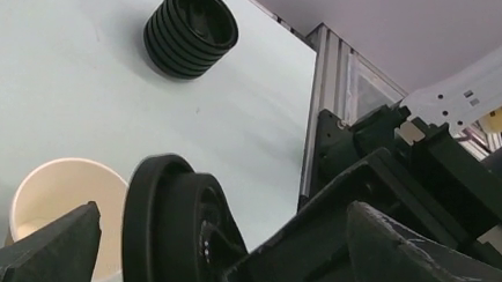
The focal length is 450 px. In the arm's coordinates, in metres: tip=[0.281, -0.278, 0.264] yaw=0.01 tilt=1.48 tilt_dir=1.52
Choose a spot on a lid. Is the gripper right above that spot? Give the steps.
Lid: pixel (181, 272)
Spot straight below the gripper: (209, 222)
Offset right in the image ~ -0.008 m
Offset up in the image ~ -0.018 m
Image right, in the arm's axes = (cos(yaw), sin(yaw)) = (cos(0.01), sin(0.01)) = (1.000, 0.010)
Image up, in the arm's axes = (-sin(yaw), cos(yaw)) = (-0.010, 1.000)
Move = offset right * image right + offset up * image up = -0.008 * (1.000, 0.010) + (-0.018) * (-0.010, 1.000) = (-0.008, -0.018) m
Target = tip + move = (0.281, -0.278) + (-0.008, -0.018) = (0.273, -0.296) m
Length of the move = sqrt((-0.008)**2 + (-0.018)**2) = 0.01970 m
Lined up (within 0.02 m)? 0.01970 < 0.02, so yes
